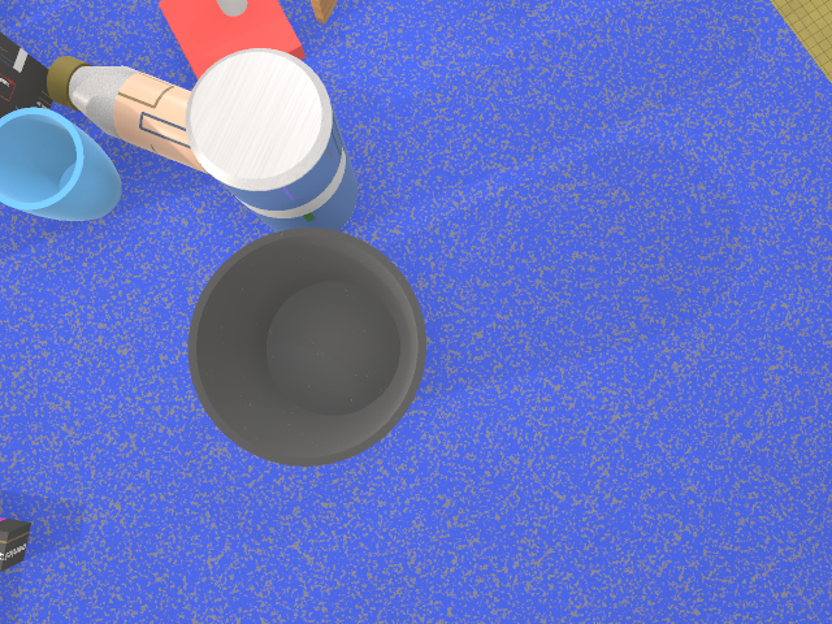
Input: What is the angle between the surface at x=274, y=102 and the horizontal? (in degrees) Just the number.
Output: 0
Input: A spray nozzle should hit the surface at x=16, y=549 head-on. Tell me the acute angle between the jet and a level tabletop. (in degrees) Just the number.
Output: 0
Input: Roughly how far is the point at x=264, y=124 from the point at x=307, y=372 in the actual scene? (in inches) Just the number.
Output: 6.3
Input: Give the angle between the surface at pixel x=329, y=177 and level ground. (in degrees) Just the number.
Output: 90
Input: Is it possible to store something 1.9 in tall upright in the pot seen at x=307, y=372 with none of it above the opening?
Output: Yes
